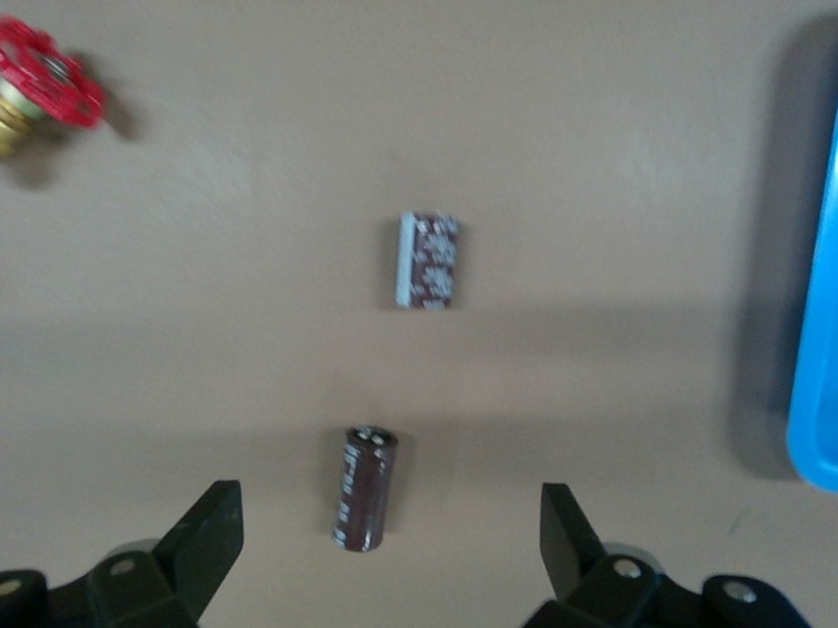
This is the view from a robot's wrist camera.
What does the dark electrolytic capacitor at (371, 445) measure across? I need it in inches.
Approximately 1.0 inches

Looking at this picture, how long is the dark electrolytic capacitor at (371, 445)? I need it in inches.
Approximately 2.6 inches

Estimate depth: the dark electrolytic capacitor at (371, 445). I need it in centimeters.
Approximately 26.7 centimeters

